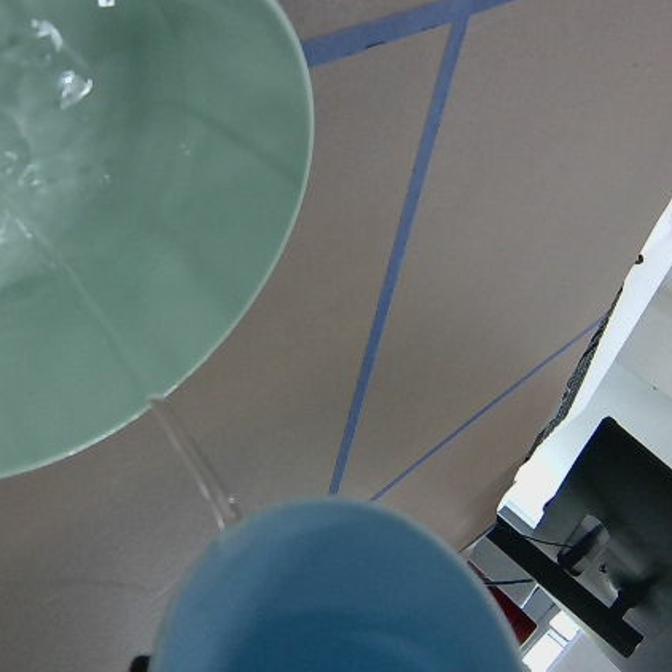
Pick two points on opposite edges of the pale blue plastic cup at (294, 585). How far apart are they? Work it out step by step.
Real span ≈ 6.6 cm
Edges: (185, 585), (481, 585)
Span in the image = 481 − 185 = 296 px
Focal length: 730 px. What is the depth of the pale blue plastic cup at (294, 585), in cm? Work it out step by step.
Depth = focal length × real span ÷ span in the image = 730 × 6.6 ÷ 296 = 16.3 cm
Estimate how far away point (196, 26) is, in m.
0.16
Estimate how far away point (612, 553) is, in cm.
100.4
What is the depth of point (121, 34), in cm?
16.9
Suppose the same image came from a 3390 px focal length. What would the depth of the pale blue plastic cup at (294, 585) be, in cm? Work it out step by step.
Depth = focal length × real span ÷ span in the image = 3390 × 6.6 ÷ 296 = 75.6 cm
